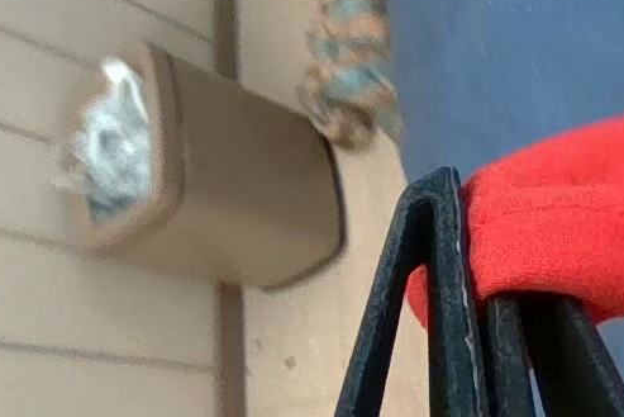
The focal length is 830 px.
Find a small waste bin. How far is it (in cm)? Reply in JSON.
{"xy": [201, 181], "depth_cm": 95.7}
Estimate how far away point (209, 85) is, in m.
1.006
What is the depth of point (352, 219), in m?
1.154
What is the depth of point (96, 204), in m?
0.994
